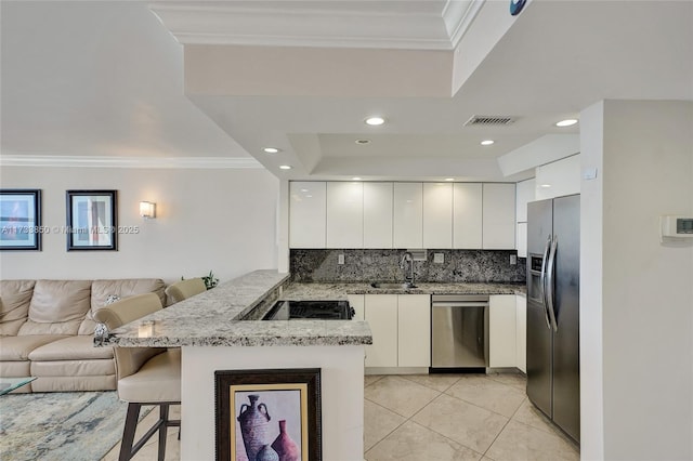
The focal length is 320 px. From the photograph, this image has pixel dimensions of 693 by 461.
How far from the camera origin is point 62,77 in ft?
6.41

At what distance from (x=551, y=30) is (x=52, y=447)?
3.67 meters

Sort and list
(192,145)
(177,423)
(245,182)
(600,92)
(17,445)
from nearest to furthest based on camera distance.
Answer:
(600,92) → (177,423) → (17,445) → (192,145) → (245,182)

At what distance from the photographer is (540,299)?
264 centimetres

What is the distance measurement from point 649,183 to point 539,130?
0.65 m

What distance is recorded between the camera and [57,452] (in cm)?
222

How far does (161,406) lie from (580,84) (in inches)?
104

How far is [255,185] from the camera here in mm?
4031

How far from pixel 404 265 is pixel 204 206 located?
8.49 feet

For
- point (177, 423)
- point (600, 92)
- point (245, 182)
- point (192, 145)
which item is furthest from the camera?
point (245, 182)

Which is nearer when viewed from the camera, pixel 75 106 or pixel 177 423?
pixel 177 423

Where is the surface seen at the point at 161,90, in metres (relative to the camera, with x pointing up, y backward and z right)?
(0.92, -2.12, -1.21)

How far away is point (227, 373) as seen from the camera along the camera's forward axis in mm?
1474

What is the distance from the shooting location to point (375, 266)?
13.3 ft

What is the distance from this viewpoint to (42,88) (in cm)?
211

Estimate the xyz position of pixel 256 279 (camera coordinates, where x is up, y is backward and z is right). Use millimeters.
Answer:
(-472, -3105, -867)

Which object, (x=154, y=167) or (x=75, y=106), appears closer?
(x=75, y=106)

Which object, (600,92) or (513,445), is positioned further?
(513,445)

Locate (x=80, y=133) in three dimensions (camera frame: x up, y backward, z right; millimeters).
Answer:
(908, -3033, -2489)

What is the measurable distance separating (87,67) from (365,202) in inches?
104

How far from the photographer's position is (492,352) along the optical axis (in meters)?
3.44

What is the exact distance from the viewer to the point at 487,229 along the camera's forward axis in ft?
12.4

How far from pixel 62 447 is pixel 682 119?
4.23 meters
